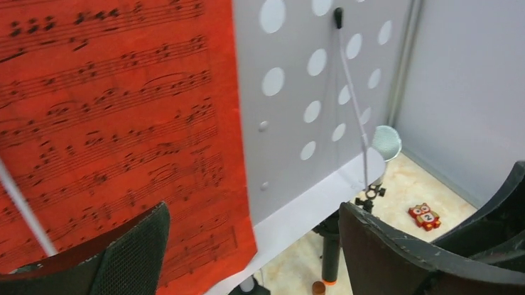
(1) If you traced a finger across the picture starting from its right side, would it hit the red page at (93, 81) after the silver tripod at (250, 294)?
A) no
B) yes
Solution: B)
(2) Which way should a wrist camera swing, left or right, to re-center its view from the silver tripod at (250, 294) to the red page at (93, 81)?
A) left
B) right
Solution: A)
